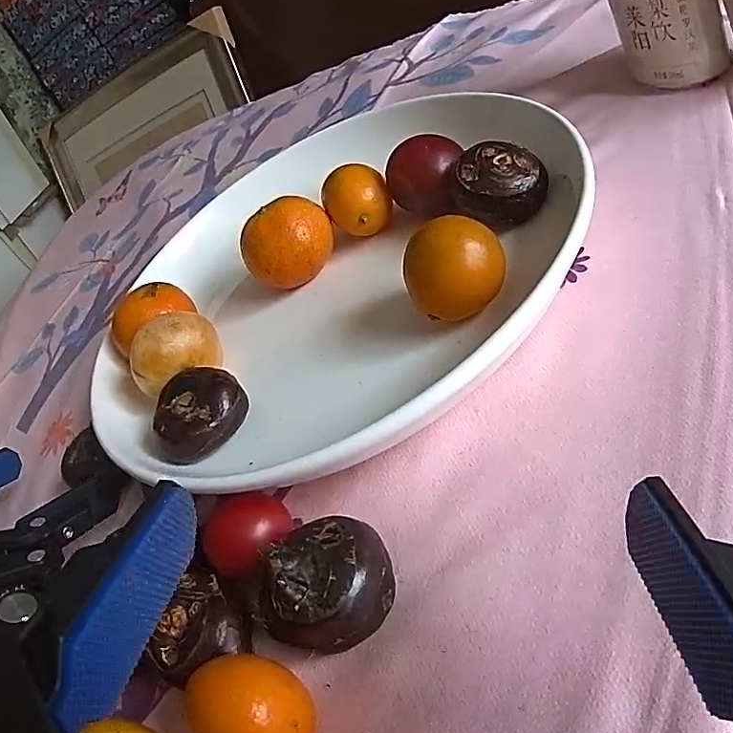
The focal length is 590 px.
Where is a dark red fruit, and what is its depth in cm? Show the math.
Position in the image: (421, 163)
Edges: (413, 214), (429, 133)
Apparent span = √((429 - 413)² + (214 - 133)²) = 83 px
True span ≈ 3.9 cm
Depth = focal length · true span / apparent span = 590 · 3.9 / 83 = 27.7 cm
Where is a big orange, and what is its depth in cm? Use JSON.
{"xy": [247, 707], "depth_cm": 12.2}
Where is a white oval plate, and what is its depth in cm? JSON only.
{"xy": [337, 361], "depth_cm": 24.0}
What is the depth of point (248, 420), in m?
0.235
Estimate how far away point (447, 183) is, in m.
0.253
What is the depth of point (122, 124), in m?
1.233
